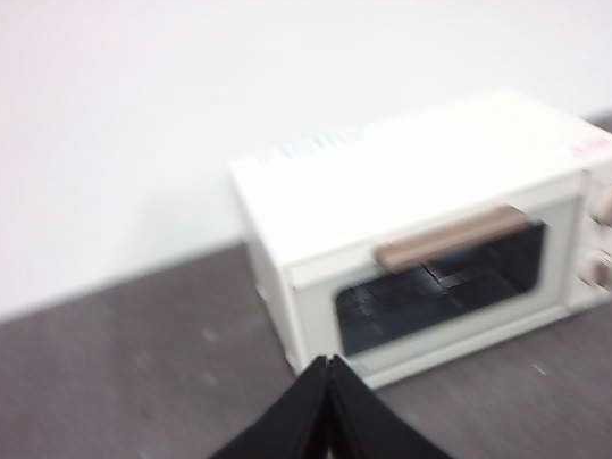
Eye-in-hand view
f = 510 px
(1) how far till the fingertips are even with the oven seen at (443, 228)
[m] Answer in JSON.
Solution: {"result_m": 0.322}
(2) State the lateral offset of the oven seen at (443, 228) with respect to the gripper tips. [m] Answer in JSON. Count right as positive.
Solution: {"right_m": 0.098}
